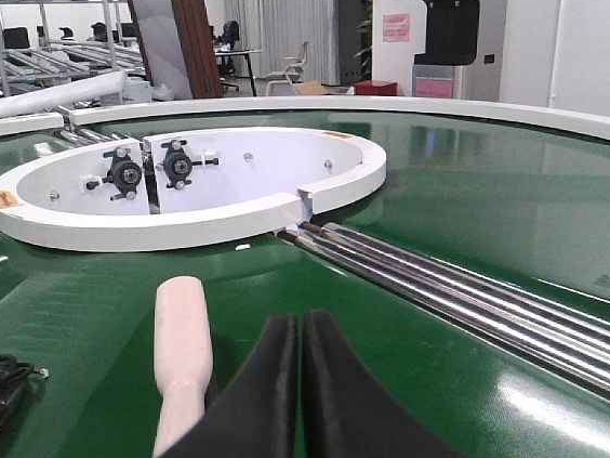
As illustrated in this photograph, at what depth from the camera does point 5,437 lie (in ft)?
1.189

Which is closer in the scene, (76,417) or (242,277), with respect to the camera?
(76,417)

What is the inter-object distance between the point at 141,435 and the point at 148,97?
1.867 metres

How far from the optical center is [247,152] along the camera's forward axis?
1.167 metres

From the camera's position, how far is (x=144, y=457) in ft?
1.118

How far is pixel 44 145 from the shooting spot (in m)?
1.276

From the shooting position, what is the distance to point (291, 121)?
1498mm

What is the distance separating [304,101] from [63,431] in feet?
4.647

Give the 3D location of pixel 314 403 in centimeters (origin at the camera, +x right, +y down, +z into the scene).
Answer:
(0.2, 3.0, 9.3)

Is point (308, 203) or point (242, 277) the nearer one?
point (242, 277)

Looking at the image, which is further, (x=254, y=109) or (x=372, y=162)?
(x=254, y=109)

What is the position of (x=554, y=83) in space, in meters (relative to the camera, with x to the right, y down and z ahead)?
(1.522, -0.888, 3.308)

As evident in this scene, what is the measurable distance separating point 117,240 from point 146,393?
27.4cm

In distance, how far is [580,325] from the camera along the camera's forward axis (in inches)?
18.27

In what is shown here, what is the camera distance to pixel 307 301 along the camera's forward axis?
52.0cm

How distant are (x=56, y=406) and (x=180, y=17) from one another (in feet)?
5.990

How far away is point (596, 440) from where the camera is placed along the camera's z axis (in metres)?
0.341

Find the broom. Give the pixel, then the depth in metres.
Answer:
(182,343), 0.356 metres
